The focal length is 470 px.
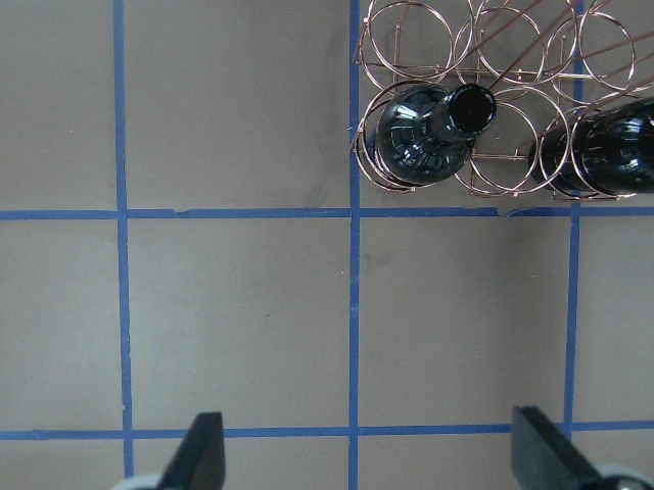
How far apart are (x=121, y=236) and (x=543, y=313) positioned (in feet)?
1.512

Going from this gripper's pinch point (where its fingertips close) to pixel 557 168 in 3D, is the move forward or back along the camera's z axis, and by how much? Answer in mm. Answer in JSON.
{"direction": "forward", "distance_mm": 243}

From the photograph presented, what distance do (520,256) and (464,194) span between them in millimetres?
92

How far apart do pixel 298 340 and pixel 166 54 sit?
33.0cm

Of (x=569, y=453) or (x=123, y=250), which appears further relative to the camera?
(x=123, y=250)

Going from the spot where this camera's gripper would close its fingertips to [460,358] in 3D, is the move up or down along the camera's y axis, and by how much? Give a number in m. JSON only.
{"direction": "down", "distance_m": 0.068}

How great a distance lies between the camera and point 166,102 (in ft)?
1.604

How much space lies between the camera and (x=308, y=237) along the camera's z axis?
50.3 cm

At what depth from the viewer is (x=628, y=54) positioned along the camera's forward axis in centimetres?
50.0

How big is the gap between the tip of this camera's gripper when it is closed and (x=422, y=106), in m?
0.225

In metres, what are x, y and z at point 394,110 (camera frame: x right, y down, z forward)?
(0.043, -0.092, 0.333)

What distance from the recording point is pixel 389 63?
491 mm

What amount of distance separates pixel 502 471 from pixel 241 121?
47.7 centimetres

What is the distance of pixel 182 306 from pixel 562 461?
0.447 meters

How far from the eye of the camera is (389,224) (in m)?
0.504

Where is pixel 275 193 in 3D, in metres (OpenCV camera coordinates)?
(-0.061, -0.051, 0.499)

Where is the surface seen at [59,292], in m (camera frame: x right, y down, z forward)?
(-0.290, 0.054, 0.500)

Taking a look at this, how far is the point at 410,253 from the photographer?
50.7 cm

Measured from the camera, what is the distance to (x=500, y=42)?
495 mm

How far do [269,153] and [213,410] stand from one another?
285 mm

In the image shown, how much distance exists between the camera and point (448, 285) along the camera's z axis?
51.0cm

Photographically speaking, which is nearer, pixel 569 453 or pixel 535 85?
pixel 569 453

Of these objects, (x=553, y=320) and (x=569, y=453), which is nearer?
(x=569, y=453)

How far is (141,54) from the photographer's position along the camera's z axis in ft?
1.590

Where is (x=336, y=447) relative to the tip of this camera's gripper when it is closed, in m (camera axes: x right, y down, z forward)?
(-0.007, 0.167, 0.360)
